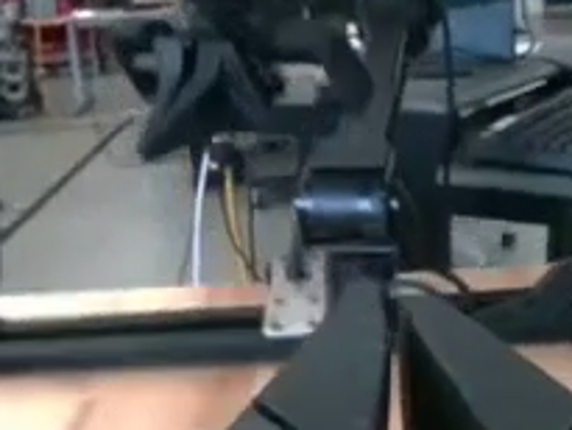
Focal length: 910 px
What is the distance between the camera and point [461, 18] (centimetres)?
It's 121.1 centimetres away.
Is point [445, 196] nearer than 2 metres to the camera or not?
Yes.
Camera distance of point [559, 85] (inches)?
It's about 48.5 inches away.
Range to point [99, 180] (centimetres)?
Somewhere near 454.3 centimetres.
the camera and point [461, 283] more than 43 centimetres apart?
Yes.
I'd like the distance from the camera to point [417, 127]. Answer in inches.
About 40.2 inches.
